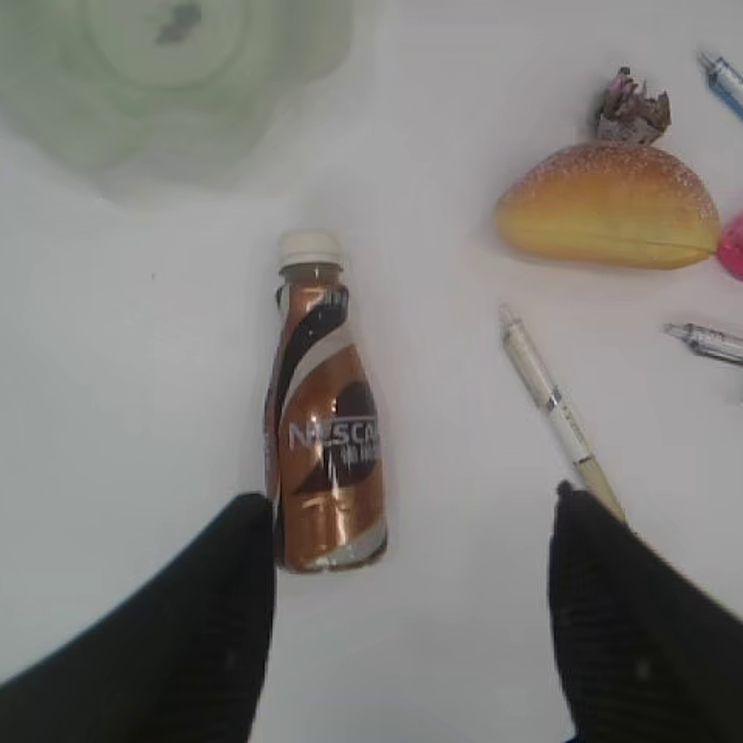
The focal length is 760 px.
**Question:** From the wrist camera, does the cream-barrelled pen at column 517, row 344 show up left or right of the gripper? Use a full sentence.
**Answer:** Aligning the TCP with the cream-barrelled pen at column 517, row 344 requires a shift to the right.

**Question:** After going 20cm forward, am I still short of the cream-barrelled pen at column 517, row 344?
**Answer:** yes

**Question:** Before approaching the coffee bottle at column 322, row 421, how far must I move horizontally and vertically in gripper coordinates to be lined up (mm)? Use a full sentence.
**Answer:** To center the coffee bottle at column 322, row 421 on the tool axis, the gripper moves 40mm left and 89mm down.

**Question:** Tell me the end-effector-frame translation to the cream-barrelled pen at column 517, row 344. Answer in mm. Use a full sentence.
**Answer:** In the end effector's own frame, reaching the cream-barrelled pen at column 517, row 344 takes a move of 60mm right, 76mm down and 289mm forward.

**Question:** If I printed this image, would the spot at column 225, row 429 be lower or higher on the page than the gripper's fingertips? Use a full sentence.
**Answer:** The spot at column 225, row 429 is higher in the image.

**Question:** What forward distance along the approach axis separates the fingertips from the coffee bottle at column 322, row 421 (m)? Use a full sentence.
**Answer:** The remaining forward travel before the fingers are even with the coffee bottle at column 322, row 421 is 0.219m.

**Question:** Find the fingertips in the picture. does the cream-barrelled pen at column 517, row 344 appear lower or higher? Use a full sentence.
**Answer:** In the picture, the cream-barrelled pen at column 517, row 344 appears higher than the fingertips.

